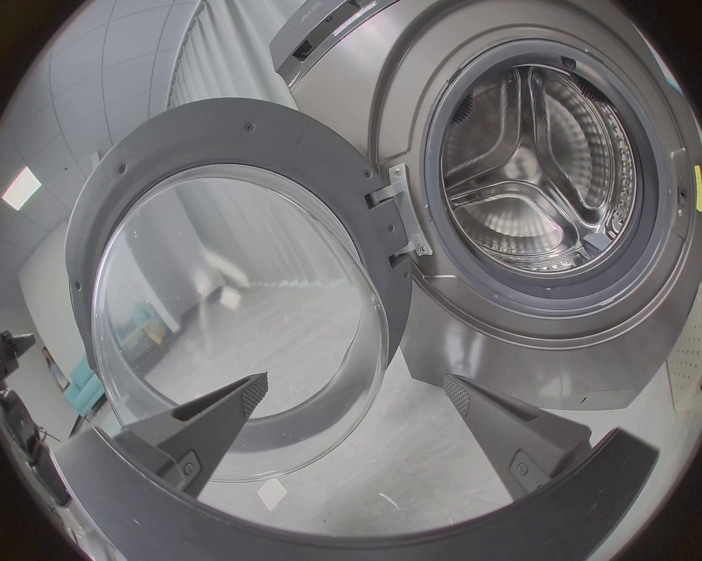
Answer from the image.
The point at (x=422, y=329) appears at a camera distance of 32.2 centimeters.
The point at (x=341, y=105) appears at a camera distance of 18.9 centimeters.
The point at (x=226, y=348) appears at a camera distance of 109.8 centimeters.
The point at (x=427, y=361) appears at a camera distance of 37.7 centimeters.
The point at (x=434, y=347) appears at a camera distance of 33.0 centimeters.
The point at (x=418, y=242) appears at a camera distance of 21.8 centimeters.
